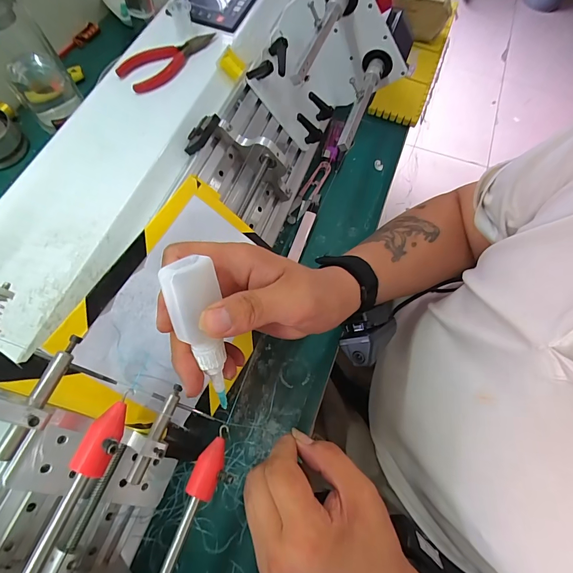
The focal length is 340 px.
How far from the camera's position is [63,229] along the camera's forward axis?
308 mm

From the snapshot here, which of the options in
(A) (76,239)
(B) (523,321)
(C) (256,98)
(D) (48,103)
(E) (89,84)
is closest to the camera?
(B) (523,321)

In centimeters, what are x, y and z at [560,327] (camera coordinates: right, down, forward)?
(16.8, 2.5, 20.9)

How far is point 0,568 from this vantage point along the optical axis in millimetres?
234

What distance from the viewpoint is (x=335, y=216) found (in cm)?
48.1

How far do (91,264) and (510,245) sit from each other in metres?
0.356

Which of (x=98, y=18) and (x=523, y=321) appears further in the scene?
(x=98, y=18)

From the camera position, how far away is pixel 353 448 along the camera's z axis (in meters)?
0.450

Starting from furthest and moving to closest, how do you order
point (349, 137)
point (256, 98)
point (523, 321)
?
point (256, 98) > point (349, 137) > point (523, 321)

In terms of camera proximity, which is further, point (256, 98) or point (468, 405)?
point (256, 98)

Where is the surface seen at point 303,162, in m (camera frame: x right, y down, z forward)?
(0.023, -0.174, 0.476)

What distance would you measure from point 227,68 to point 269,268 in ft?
0.976

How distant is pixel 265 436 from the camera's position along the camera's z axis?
370mm

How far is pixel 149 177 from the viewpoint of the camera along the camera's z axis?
0.345 metres

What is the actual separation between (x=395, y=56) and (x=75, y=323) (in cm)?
45.2

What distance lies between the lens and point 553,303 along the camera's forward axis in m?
0.219

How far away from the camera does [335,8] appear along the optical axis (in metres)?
0.362

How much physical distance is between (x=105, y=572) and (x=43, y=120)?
1.888 feet

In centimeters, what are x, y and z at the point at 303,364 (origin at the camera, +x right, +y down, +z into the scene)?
(2.0, 9.1, 39.5)

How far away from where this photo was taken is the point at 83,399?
25.3 centimetres

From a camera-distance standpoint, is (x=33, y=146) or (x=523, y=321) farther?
(x=33, y=146)

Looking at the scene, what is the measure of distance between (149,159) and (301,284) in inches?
9.13

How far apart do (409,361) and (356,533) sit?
0.188 metres
